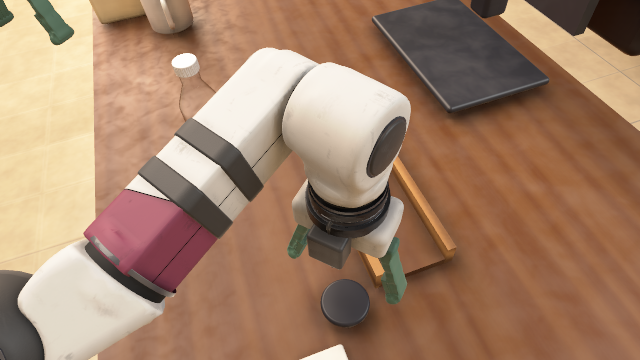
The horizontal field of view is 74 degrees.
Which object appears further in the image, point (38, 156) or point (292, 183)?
point (38, 156)

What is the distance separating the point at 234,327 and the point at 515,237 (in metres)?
0.389

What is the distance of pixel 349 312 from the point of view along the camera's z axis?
0.501 meters

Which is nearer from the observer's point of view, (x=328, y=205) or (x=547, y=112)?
(x=328, y=205)

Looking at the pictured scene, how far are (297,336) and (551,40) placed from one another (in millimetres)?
2341

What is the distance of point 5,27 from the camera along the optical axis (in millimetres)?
2687

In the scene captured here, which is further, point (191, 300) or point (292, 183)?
point (292, 183)

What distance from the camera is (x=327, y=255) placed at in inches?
13.46

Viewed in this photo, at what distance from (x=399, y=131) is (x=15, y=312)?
0.236m

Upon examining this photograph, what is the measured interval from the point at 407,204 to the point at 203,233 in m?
0.385

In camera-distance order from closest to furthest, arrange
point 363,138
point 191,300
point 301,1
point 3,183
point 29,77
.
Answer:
1. point 363,138
2. point 191,300
3. point 301,1
4. point 3,183
5. point 29,77

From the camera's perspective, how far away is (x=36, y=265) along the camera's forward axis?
62.11 inches

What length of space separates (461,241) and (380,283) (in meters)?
0.132

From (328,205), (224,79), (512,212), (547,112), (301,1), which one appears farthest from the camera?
(301,1)

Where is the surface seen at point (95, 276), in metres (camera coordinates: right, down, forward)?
(-0.123, 0.053, 0.232)

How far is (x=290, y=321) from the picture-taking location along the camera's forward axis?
0.521 meters

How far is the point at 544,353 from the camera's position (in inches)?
18.89

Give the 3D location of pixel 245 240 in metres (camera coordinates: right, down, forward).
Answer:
(-0.105, 0.085, 0.598)

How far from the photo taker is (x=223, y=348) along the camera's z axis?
0.505 m

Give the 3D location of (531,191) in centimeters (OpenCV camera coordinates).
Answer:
(31.0, 1.7, 62.0)

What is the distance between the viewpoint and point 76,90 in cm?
223.2

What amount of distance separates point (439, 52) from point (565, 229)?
1.285 feet

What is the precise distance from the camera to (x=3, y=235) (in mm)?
1673
